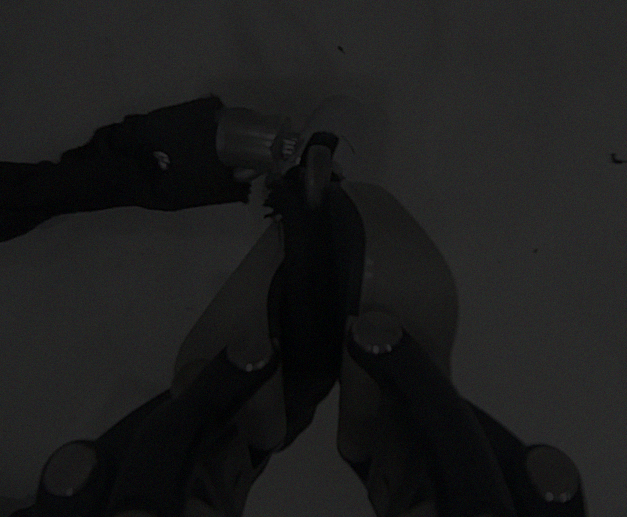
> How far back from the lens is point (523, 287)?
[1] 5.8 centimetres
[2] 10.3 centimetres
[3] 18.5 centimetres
3
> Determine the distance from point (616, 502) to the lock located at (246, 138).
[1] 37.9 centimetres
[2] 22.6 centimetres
2
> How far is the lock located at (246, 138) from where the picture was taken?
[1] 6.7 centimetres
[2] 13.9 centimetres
2
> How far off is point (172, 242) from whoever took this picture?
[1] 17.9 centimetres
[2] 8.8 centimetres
1
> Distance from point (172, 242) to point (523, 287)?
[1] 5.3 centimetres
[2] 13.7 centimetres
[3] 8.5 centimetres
2
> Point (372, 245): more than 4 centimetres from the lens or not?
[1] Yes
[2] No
1
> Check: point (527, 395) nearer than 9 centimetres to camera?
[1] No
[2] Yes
1
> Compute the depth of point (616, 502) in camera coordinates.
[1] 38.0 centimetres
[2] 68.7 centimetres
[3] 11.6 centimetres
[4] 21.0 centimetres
4
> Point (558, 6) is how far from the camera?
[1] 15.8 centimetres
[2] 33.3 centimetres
1
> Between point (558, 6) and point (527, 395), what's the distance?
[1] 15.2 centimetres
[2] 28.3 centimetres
1
